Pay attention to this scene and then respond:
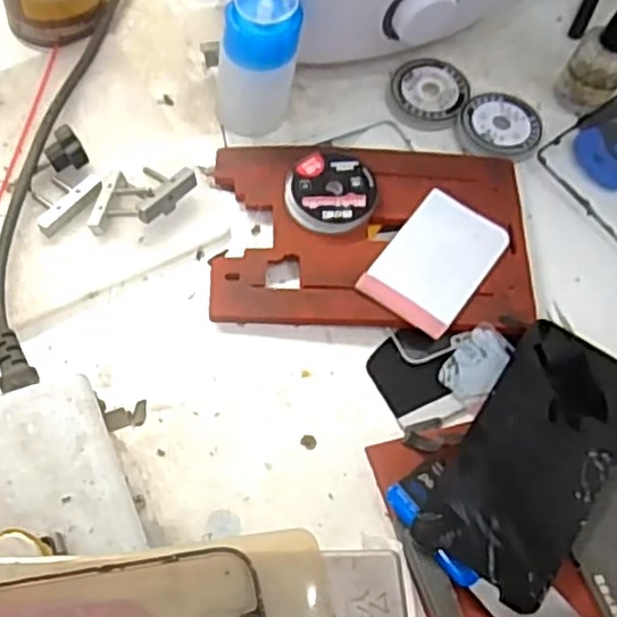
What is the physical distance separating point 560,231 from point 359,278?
0.123m

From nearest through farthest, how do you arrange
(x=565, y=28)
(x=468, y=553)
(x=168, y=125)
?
(x=468, y=553)
(x=168, y=125)
(x=565, y=28)

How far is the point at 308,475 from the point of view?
1.154 feet

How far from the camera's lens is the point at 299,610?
0.177 meters

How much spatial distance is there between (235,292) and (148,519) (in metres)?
0.130

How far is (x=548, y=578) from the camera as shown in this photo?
0.337m

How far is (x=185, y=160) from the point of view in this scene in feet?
1.380

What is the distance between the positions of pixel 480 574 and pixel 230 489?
0.392 ft

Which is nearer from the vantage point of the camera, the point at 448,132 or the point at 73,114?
the point at 73,114

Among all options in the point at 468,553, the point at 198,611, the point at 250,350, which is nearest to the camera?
the point at 198,611

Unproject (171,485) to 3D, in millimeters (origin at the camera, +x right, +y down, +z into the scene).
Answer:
(-68, 88, 336)

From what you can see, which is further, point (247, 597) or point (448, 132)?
point (448, 132)

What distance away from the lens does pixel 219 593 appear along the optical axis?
0.572ft

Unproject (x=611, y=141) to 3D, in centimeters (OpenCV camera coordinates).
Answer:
(16.5, -9.0, 46.9)

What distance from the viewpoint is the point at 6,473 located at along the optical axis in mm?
244

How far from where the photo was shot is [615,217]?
1.470 ft

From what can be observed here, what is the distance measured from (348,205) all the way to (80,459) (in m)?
0.216

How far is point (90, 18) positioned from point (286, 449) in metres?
0.290

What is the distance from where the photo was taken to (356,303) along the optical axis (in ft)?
1.279

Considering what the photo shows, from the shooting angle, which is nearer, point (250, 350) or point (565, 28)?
point (250, 350)

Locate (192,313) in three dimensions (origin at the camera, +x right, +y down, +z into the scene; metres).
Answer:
(-0.064, 0.003, 0.383)

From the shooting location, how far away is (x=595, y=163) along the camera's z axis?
0.462 meters

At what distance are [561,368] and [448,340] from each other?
0.054 metres
